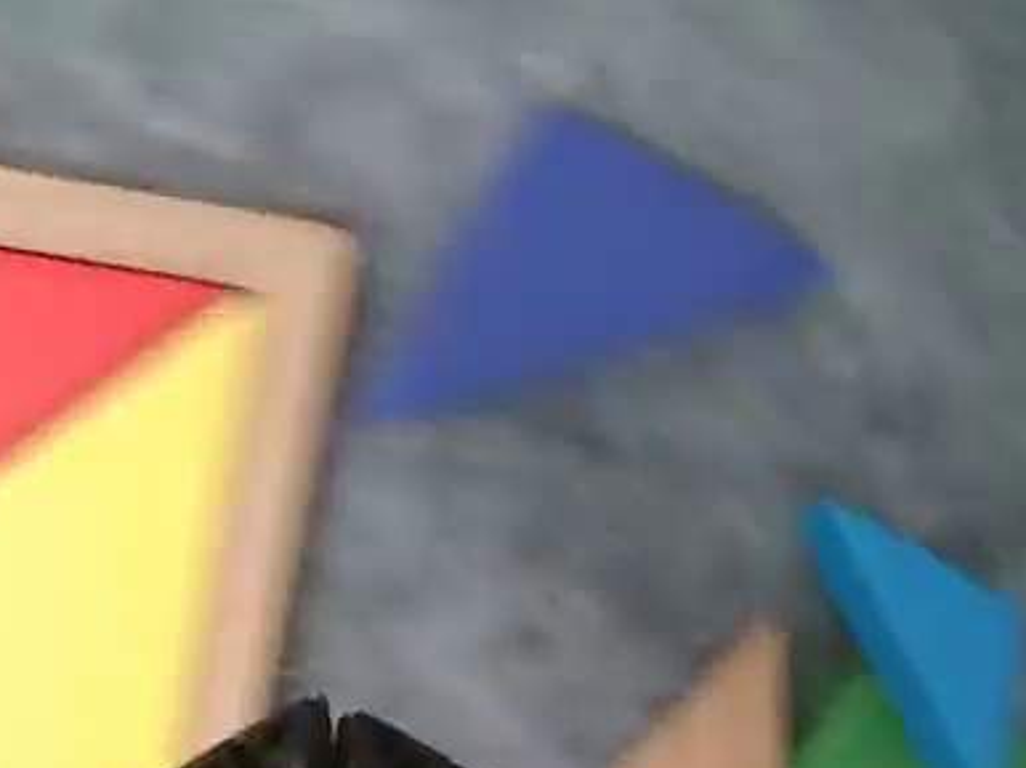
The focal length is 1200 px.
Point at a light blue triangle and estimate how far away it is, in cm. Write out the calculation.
Pixel: (926, 641)
Endpoints: (877, 676), (1013, 602)
Apparent size = sqrt((1013 - 877)^2 + (676 - 602)^2) = 155 px
Real size: about 2.2 cm
Distance from the camera = focal length * real size / apparent size = 1200 * 2.2 / 155 = 17.0 cm
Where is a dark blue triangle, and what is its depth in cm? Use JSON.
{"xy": [580, 253], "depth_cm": 15.3}
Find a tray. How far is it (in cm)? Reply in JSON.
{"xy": [309, 338], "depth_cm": 15.4}
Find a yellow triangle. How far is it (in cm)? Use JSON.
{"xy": [78, 612], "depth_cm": 15.8}
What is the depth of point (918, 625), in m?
0.161
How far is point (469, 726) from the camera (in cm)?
17.4
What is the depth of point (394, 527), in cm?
16.8
